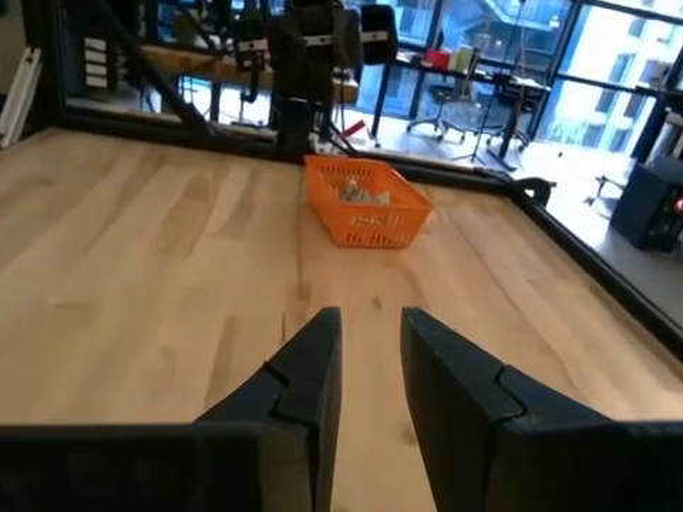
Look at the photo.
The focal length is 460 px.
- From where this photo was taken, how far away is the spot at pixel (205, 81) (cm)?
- Roughly 171 cm from the viewpoint.
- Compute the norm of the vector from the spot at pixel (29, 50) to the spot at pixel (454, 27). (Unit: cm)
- I'd say 381 cm.
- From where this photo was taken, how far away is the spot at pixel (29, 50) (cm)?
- That's 63 cm.
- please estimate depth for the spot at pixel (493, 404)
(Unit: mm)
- Its depth is about 66 mm.
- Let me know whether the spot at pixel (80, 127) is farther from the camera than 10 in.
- Yep.
